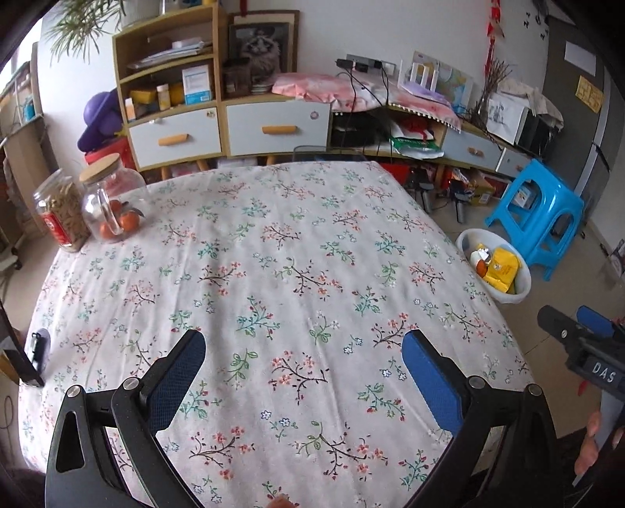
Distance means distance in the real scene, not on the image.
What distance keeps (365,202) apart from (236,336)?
0.31 metres

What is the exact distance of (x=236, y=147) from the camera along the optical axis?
0.79m

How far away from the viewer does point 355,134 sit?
2.737 feet

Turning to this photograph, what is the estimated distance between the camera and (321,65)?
2.673 feet

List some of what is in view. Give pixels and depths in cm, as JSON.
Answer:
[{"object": "flowered tablecloth", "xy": [293, 254], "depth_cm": 32.1}, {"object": "yellow snack bag", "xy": [502, 270], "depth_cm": 34.6}]

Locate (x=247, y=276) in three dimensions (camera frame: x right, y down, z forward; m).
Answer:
(-0.073, 0.016, 0.294)

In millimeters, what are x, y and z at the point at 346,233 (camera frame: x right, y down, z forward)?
(62, -46, 357)

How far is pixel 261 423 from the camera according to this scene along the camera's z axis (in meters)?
0.18

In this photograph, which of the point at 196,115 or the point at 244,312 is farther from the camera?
the point at 196,115

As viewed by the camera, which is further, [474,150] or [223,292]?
[474,150]

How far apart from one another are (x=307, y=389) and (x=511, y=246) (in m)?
0.51

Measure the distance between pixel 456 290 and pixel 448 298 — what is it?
0.082ft

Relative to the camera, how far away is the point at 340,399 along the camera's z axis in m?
0.20

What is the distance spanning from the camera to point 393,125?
2.906ft

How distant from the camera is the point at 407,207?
41.6 centimetres

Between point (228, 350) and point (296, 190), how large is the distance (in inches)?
11.99

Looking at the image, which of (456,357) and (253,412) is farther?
(456,357)

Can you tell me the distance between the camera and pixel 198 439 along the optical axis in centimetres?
15.8
